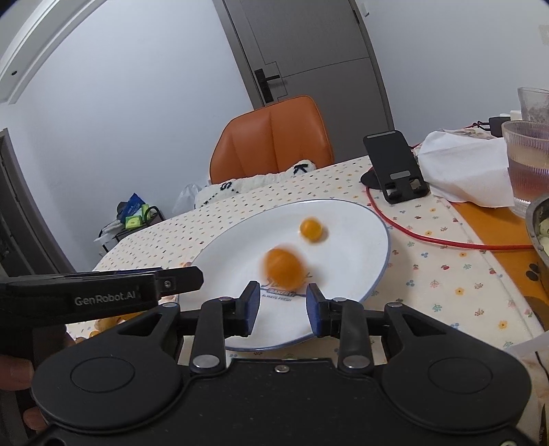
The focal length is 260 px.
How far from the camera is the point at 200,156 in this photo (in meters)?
1.706

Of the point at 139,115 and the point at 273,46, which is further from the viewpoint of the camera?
the point at 139,115

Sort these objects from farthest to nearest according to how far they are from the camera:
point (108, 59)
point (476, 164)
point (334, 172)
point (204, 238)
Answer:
point (108, 59) → point (334, 172) → point (204, 238) → point (476, 164)

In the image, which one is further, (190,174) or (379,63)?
(190,174)

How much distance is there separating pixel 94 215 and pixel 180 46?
5.492ft

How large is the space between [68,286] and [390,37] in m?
1.558

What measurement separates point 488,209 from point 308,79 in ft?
4.990

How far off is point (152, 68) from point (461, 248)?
1956mm

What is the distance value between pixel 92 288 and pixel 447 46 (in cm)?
113.4

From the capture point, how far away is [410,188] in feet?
1.010

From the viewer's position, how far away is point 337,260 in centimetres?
24.4

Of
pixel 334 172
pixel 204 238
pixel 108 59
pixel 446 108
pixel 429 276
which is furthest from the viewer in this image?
pixel 108 59

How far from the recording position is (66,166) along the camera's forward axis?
5.551 ft

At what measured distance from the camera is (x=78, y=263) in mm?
2130

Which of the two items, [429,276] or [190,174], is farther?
[190,174]

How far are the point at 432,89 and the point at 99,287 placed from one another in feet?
4.208

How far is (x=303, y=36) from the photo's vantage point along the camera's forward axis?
129.2cm

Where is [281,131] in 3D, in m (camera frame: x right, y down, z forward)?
(-0.003, -0.306, 0.788)

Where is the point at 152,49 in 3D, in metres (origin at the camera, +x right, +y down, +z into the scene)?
(-0.910, -1.239, 1.304)

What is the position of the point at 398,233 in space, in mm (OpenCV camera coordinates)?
(124, 7, 254)

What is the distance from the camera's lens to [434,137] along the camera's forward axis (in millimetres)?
294

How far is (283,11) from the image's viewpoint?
3.960 feet

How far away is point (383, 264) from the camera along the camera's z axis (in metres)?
0.172
